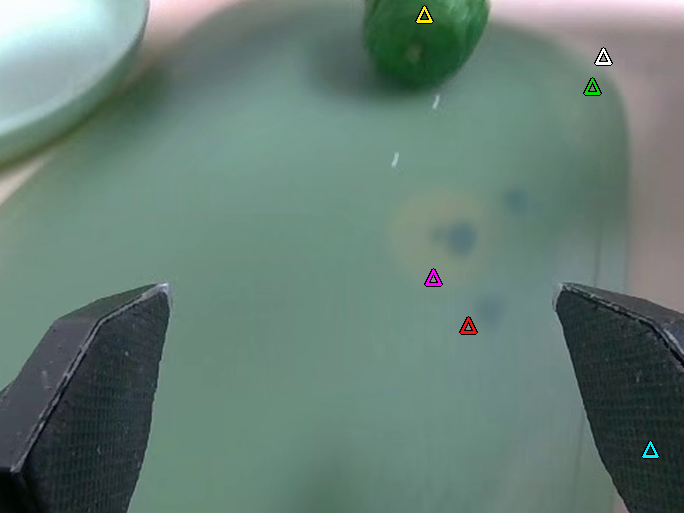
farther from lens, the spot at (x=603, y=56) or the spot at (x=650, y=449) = spot at (x=603, y=56)
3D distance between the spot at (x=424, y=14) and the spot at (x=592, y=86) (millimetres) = 95
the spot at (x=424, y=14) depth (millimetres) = 220
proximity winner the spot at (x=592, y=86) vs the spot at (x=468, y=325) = spot at (x=468, y=325)
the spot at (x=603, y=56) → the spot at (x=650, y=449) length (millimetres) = 261
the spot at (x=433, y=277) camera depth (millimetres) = 187
